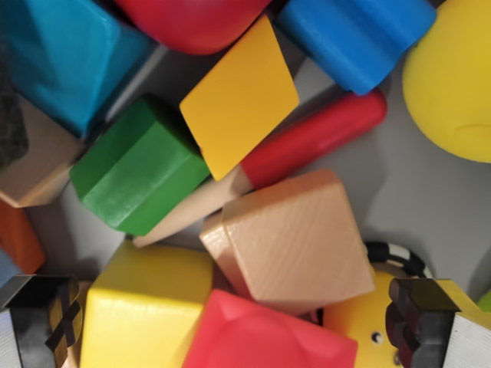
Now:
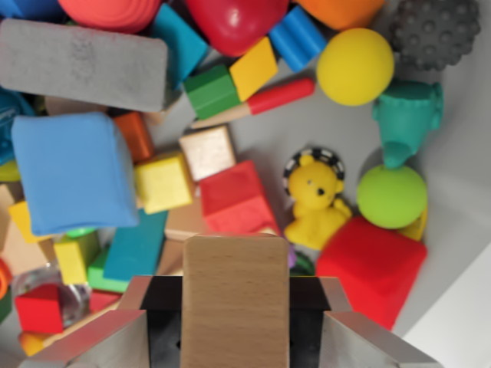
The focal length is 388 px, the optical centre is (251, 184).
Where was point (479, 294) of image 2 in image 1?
out of view
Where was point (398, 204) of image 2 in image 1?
out of view
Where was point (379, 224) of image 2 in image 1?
out of view
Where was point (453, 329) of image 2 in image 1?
out of view
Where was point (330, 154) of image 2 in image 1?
[406, 253]
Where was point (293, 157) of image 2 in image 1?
hidden
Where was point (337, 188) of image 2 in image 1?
hidden
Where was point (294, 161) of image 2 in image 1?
hidden
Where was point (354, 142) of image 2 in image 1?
[457, 228]
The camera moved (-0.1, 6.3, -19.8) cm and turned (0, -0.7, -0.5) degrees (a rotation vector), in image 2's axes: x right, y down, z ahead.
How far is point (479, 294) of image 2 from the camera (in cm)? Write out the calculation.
In image 1: out of view, so can't triangulate
Depth ≈ 43.5 cm
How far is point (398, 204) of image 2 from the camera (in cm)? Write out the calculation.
In image 1: out of view, so can't triangulate
Depth ≈ 34.1 cm
